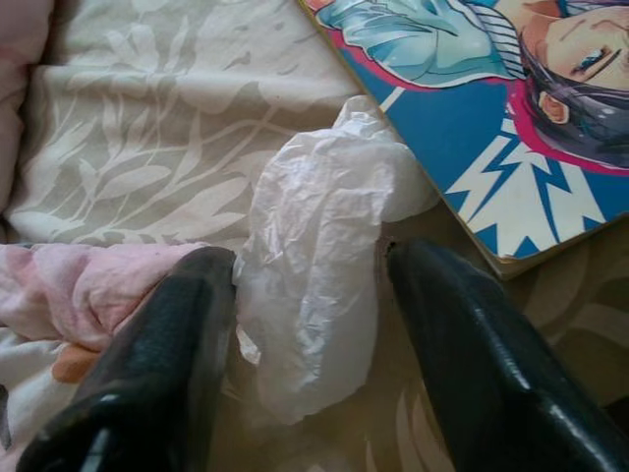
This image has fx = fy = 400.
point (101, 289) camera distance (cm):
15
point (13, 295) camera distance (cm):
18
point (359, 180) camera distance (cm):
10
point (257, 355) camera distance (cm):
11
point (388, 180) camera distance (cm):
11
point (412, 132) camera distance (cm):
12
